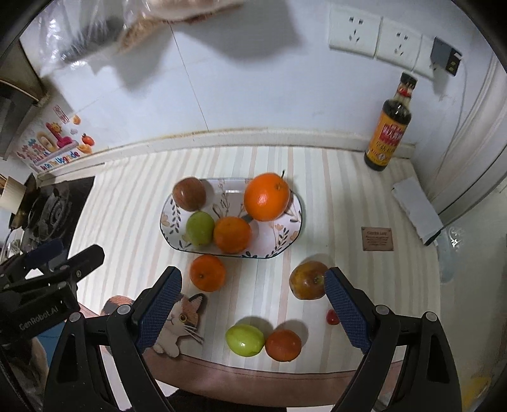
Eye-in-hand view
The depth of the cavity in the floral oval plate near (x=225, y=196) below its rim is 2.0 cm.
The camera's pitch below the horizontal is 61 degrees.
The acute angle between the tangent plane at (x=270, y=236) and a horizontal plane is 7 degrees.
